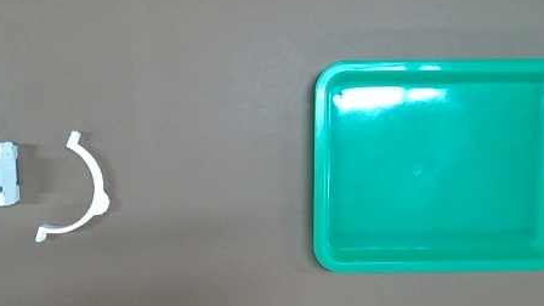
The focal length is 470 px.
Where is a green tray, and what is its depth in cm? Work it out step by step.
Location: (447, 159)
Opposite edges: (449, 61), (449, 270)
Apparent size = 270 − 61 = 209 px
Physical size ≈ 26.0 cm
Depth = focal length × physical size ÷ apparent size = 470 × 26.0 ÷ 209 = 58.5 cm
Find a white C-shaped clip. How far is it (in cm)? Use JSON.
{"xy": [98, 205], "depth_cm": 60.3}
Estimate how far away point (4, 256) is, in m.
0.63
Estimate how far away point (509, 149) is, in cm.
60.5
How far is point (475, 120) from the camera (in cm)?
59.9
